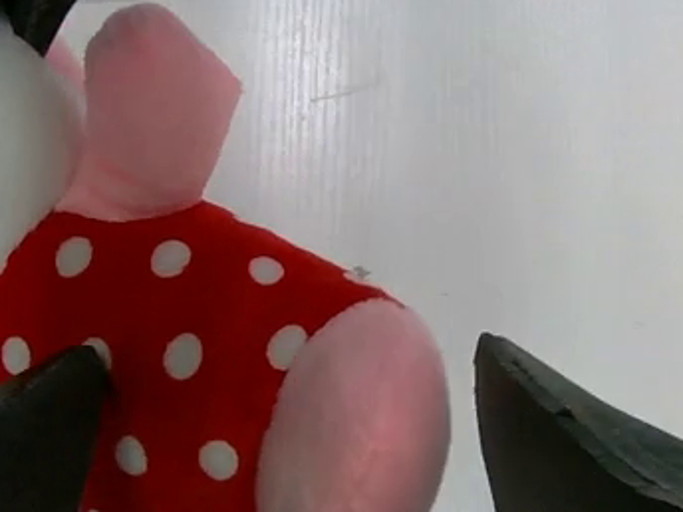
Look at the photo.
Q: How far from the camera would you say the point at [96, 511] is? A rough figure will do. Reply in plain English.
A: The image puts the point at [96, 511] at a depth of 152 mm.
Q: Compute the depth of the point at [316, 481] in camera coordinates. A rough figure will do. Reply in plain English.
A: The z-distance from the camera to the point at [316, 481] is 129 mm.
Q: What's the depth to the point at [126, 223]? A rough figure will do. Reply in plain English.
A: The point at [126, 223] is at a depth of 154 mm.
Q: How far away does the point at [400, 362] sit from the point where this was shot? A rough figure will do. Reply in plain English.
A: The depth of the point at [400, 362] is 136 mm.
Q: Give me the range from the camera to the point at [342, 253]. A rough figure will do. Reply in plain English.
A: The image puts the point at [342, 253] at a depth of 347 mm.
Q: Depth comparison between the point at [541, 153] and the point at [72, 330]: which is farther? Reply in plain English.
A: Of the pair the point at [541, 153] and the point at [72, 330], the one farther out is the point at [541, 153].
Q: Tell me the distance between the point at [72, 330] and the point at [96, 511]. A rough figure will do. Reply in plain English.
A: Between the point at [72, 330] and the point at [96, 511], the distance is 36 mm.
